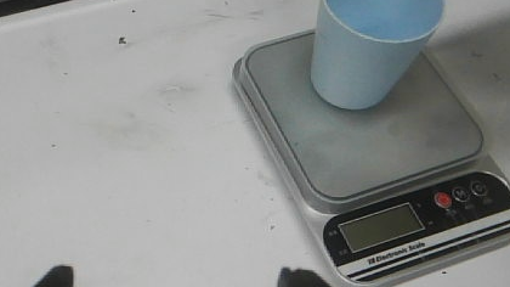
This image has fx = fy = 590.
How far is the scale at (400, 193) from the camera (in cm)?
43.7
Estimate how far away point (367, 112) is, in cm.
42.5
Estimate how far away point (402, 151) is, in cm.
41.1
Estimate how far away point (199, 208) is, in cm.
42.3
